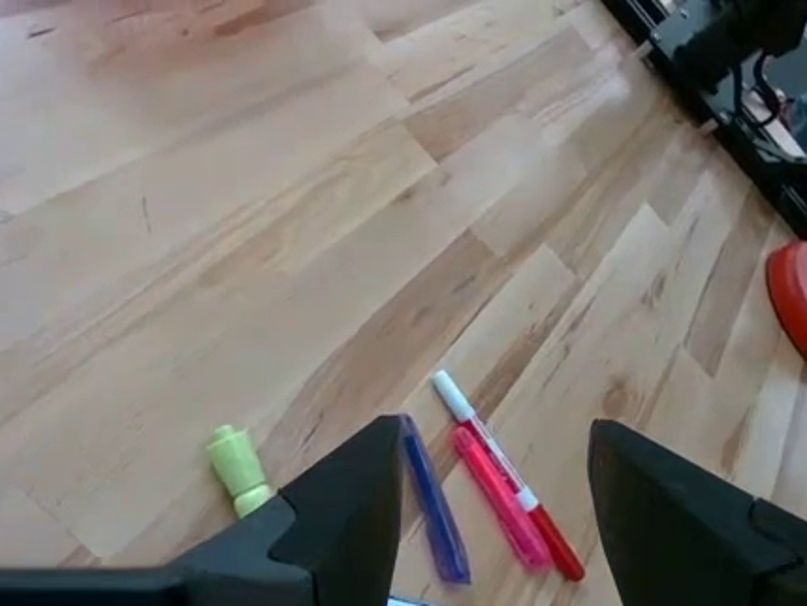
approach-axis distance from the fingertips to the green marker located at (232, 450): 125 mm
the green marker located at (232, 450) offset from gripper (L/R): 102 mm to the left
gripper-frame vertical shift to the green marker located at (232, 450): 72 mm down
